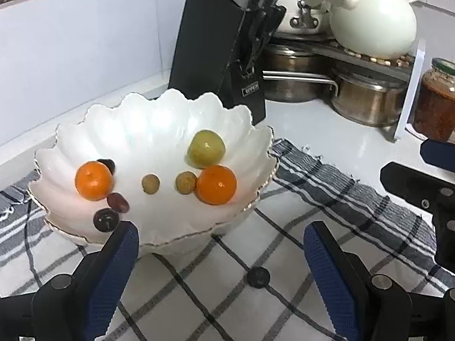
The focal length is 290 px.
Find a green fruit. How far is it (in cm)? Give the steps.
Location: (206, 149)
Edges: (190, 142), (221, 159)
Size in the image = √((221 − 190)² + (159 − 142)²) = 35 px
Physical size ≈ 4.3 cm
Depth = focal length × physical size / size in the image = 290 × 4.3 / 35 = 35.6 cm
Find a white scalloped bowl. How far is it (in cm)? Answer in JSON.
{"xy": [150, 109], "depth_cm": 42.2}
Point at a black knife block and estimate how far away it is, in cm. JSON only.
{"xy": [224, 53], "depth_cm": 37.7}
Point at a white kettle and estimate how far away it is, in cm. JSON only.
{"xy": [374, 25], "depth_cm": 35.9}
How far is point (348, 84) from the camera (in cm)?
46.2
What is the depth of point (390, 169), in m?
0.143
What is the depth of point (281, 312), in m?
0.220
